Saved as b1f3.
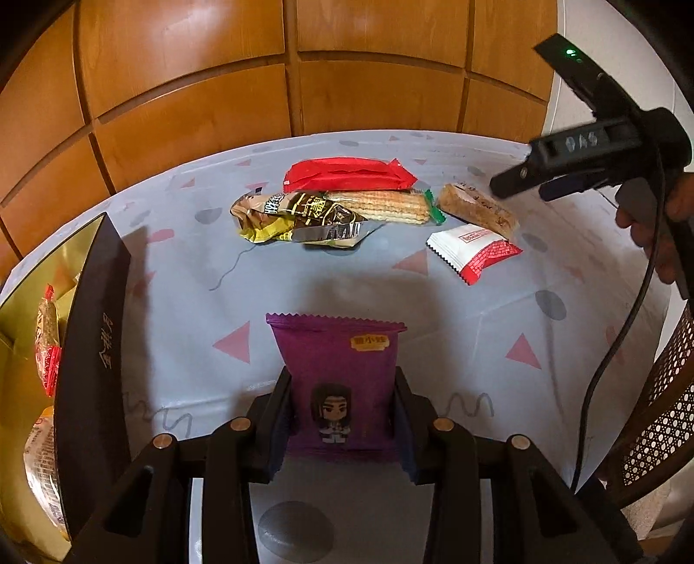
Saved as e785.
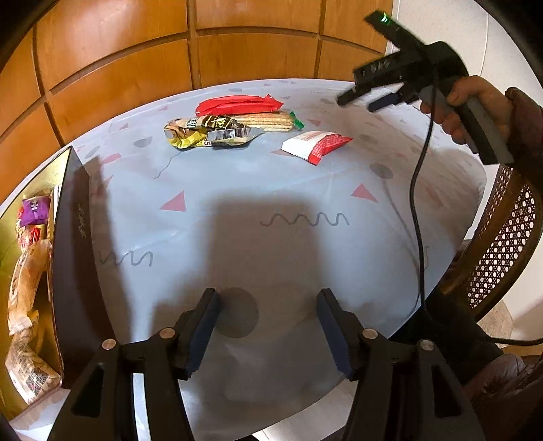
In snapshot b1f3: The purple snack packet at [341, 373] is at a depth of 9.8 cm.
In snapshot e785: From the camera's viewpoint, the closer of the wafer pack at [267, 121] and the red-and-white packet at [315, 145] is the red-and-white packet.
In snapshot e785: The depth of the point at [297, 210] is 16.0 cm.
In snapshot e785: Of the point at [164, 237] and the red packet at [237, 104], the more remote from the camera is the red packet at [237, 104].
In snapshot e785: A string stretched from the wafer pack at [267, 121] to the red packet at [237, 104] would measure 4.5 cm.
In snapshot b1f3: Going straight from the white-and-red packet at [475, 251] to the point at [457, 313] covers 4.9 cm.
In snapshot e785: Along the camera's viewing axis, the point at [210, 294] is 10.7 cm out.
